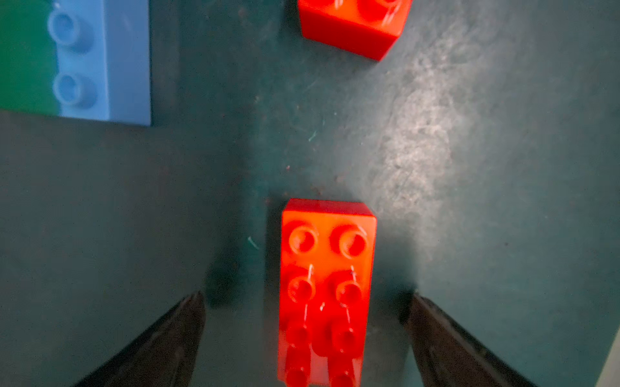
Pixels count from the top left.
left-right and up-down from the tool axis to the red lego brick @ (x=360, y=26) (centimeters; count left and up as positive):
[-1.6, 9.9]
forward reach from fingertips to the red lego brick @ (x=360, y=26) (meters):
0.016
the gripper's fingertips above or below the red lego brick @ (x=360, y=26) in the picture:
below
